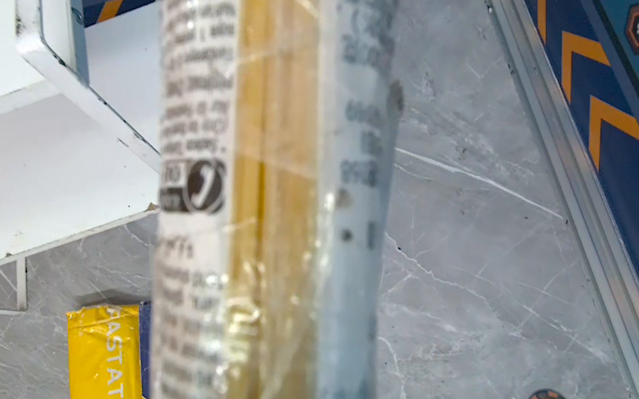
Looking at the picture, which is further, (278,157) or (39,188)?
(39,188)

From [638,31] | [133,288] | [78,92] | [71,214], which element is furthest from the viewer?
[133,288]

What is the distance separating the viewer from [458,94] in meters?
0.530

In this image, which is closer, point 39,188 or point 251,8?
point 251,8

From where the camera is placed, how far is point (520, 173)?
498mm

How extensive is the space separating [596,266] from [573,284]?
0.033m

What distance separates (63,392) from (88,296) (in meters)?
0.098

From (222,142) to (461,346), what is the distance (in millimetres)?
451

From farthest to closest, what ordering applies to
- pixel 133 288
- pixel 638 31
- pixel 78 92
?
pixel 133 288
pixel 638 31
pixel 78 92

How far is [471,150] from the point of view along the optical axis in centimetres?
51.0

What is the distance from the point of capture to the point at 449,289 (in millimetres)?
473

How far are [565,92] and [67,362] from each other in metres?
0.656

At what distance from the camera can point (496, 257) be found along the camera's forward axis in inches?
18.78

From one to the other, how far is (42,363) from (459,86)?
56.6cm

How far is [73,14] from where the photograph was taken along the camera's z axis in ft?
0.620

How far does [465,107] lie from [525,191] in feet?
0.353

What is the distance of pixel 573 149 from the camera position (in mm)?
539

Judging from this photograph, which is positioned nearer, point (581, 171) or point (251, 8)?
point (251, 8)

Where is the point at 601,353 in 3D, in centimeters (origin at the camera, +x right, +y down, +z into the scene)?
(25.5, 13.0, 44.7)

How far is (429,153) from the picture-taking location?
1.683 feet

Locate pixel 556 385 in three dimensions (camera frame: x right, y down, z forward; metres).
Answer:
(0.213, 0.157, 0.443)

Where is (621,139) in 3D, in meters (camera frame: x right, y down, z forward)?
(0.303, -0.059, 0.482)

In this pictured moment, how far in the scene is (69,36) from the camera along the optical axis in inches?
7.18
